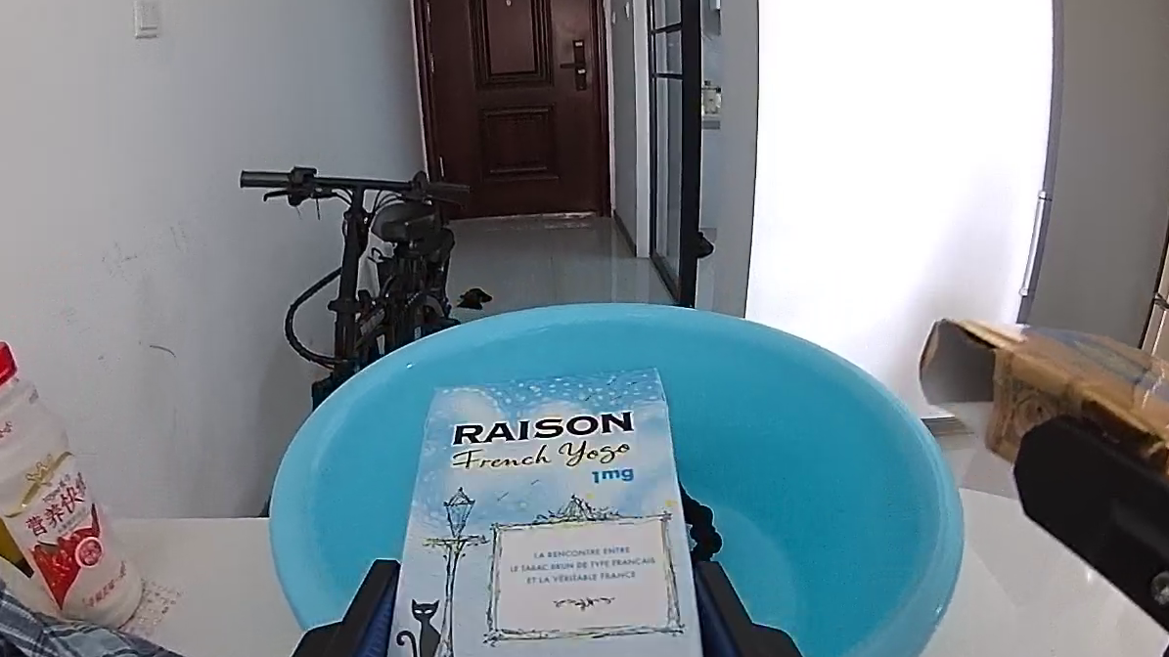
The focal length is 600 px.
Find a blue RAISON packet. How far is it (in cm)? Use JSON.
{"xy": [545, 635], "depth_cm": 9.5}
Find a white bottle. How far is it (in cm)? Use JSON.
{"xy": [50, 477], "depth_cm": 26.3}
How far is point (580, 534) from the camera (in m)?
0.108
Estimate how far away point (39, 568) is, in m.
0.268
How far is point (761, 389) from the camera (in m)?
0.359
